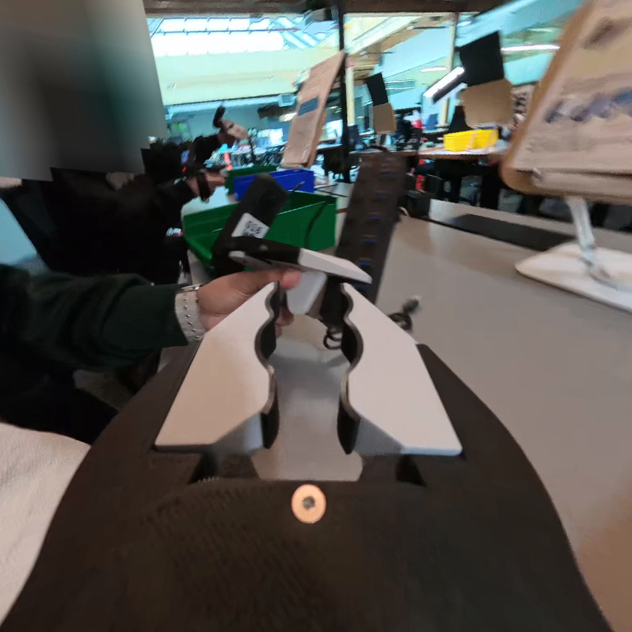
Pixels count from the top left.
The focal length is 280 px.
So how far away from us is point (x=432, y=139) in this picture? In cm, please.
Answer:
304.1 centimeters
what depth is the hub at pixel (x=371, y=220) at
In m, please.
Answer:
0.257 meters
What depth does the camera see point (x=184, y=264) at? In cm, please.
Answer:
79.0 centimeters
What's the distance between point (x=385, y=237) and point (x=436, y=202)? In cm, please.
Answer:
74.5 centimeters
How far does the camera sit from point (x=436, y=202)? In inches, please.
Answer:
34.0 inches
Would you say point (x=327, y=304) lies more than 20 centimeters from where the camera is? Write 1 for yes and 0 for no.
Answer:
1
